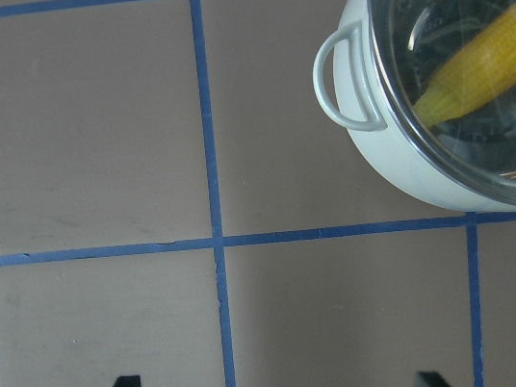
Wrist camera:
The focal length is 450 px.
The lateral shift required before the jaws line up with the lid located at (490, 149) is 7.7 in to the right.
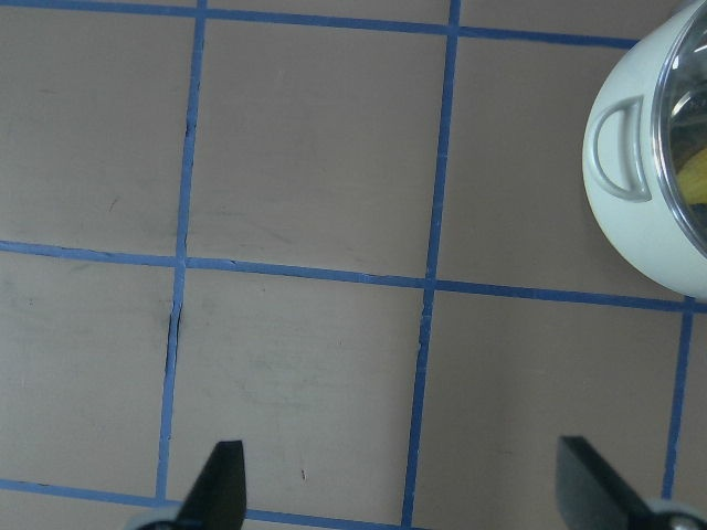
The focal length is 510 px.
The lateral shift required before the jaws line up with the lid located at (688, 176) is 9.5 in to the right.
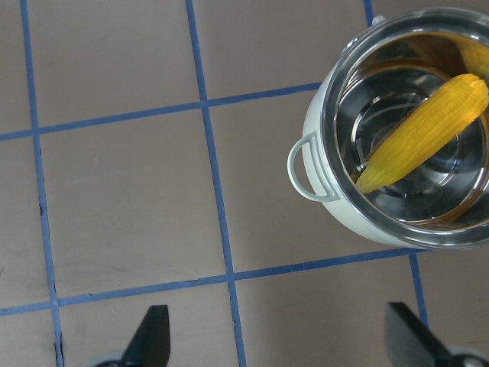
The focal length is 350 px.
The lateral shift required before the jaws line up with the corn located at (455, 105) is 8.4 in to the right.
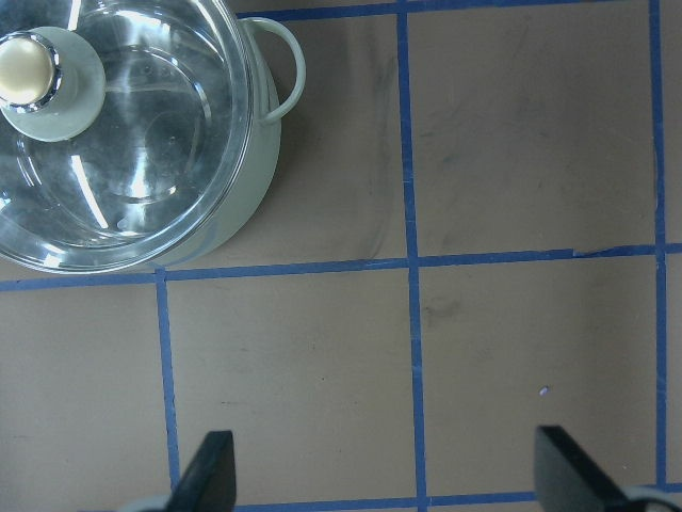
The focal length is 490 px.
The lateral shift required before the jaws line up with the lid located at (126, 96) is 6.9 in to the left.
